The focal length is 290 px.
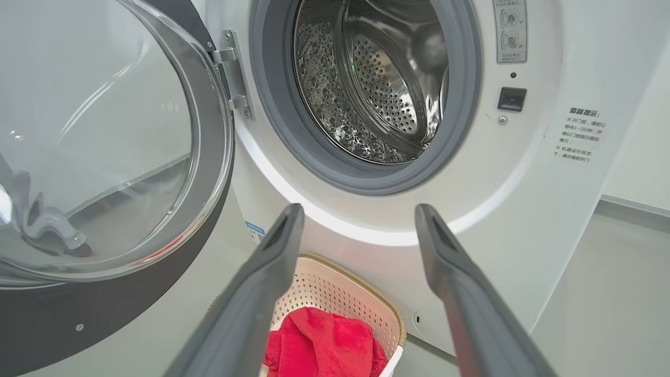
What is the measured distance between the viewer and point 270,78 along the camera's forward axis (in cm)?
45.0

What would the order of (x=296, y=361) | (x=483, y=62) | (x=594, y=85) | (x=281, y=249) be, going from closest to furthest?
(x=281, y=249) < (x=594, y=85) < (x=483, y=62) < (x=296, y=361)

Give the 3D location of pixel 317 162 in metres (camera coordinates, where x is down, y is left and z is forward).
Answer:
(-0.043, 0.028, 0.465)

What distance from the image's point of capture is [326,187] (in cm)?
47.6

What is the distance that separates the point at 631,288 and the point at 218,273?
0.98 meters

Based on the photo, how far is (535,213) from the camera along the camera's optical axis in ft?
0.93

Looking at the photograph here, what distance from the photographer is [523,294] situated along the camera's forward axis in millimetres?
337

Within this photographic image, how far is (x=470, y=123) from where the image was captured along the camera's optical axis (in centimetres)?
30.3

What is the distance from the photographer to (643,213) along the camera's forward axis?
78.3cm

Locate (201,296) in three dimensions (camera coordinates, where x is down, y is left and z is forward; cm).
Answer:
(25.3, 31.5, 66.7)

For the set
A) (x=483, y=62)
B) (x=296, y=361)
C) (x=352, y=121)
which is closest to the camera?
(x=483, y=62)

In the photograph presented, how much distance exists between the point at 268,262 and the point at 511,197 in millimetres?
294

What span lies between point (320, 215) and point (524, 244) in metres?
0.31

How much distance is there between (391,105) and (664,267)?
78.7 cm

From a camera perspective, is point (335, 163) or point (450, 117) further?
point (335, 163)

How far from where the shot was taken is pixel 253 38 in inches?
16.33

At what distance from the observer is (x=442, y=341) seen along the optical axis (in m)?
0.47

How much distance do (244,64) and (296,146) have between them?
144mm

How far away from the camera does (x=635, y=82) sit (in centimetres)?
19.9

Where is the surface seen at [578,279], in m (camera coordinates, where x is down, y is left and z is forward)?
(0.211, -0.568, 0.614)

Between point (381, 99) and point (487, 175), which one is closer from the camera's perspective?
point (487, 175)

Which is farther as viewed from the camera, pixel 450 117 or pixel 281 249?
pixel 450 117

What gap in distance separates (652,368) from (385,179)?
0.60m
